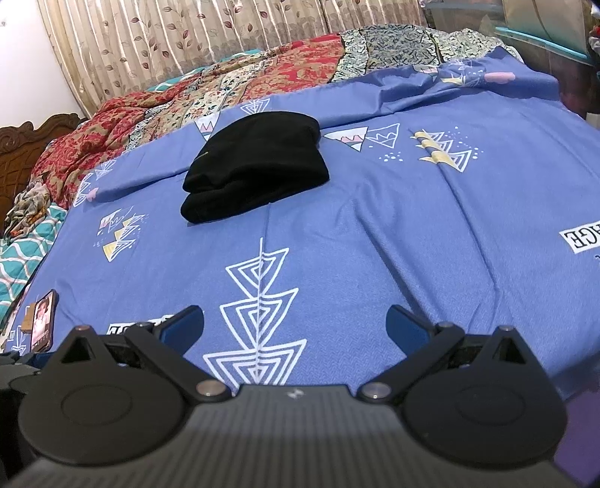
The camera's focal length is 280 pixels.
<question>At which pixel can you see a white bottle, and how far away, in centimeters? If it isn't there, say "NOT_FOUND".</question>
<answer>NOT_FOUND</answer>
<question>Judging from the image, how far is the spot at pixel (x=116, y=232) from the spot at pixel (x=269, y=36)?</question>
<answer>Around 117.5 cm, point to point.</answer>
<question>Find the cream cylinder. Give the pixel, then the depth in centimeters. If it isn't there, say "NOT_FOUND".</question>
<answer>NOT_FOUND</answer>
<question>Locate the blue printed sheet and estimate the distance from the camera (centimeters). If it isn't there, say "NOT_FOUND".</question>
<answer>(x=375, y=233), 27.7 cm</answer>
